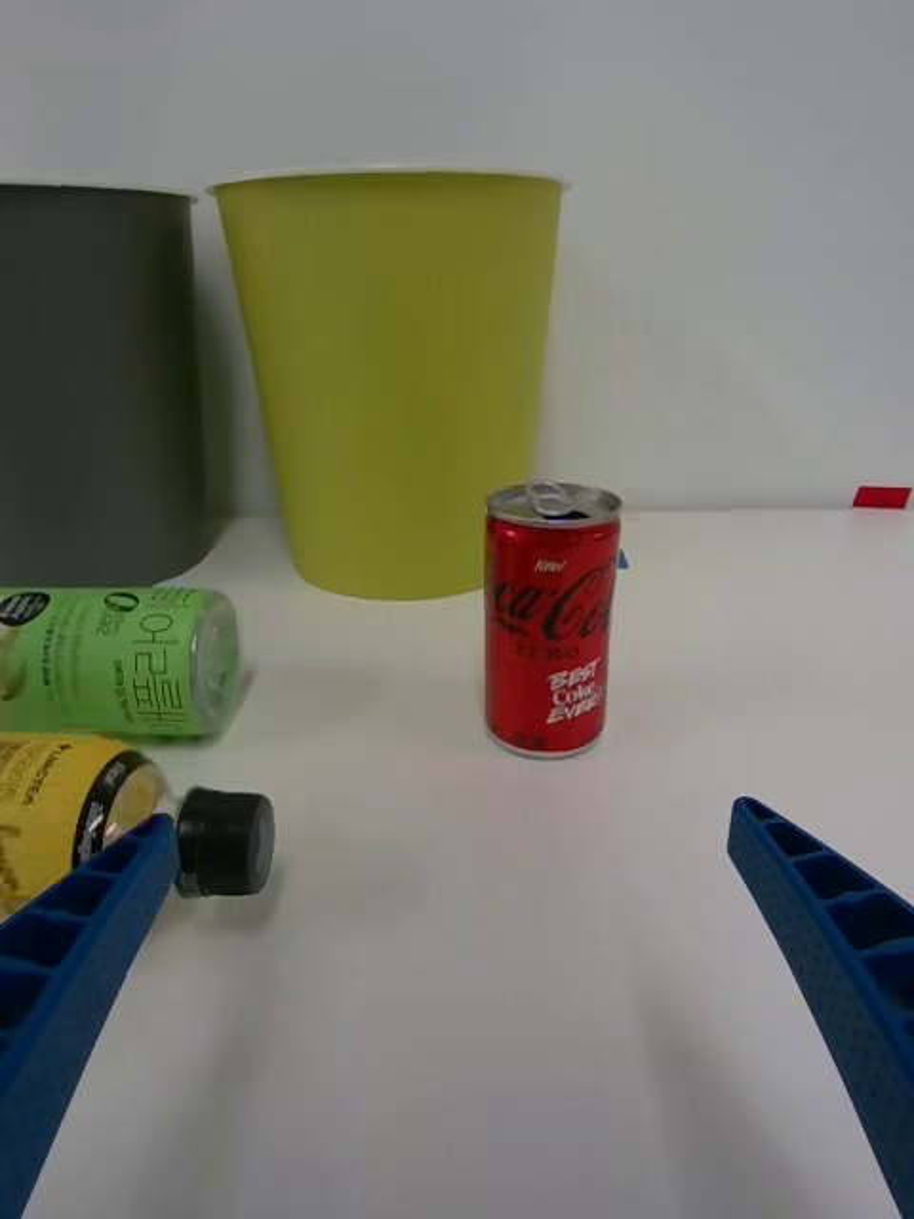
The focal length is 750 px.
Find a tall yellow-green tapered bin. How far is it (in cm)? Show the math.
Pixel: (395, 357)
Edge pixels: (388, 170), (388, 597)
Size in the image = 597 - 170 = 427 px
Physical size ≈ 22.5 cm
Depth = focal length × physical size / size in the image = 750 × 22.5 / 427 = 39.5 cm
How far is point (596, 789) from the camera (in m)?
0.295
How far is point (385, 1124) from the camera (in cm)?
18.1
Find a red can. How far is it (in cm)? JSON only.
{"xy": [551, 568], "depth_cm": 26.9}
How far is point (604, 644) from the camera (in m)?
0.296
